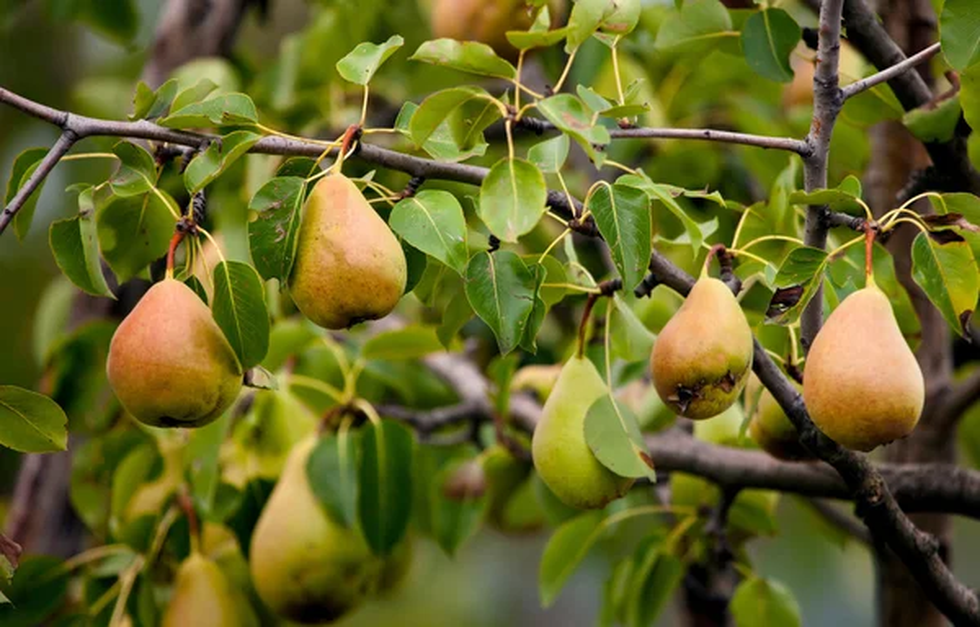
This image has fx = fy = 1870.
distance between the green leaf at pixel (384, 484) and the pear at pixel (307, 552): 6 cm
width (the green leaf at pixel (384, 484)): 3 cm
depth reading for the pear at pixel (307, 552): 99 cm
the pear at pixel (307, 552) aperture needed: 6 cm
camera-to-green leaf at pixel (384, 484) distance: 102 cm
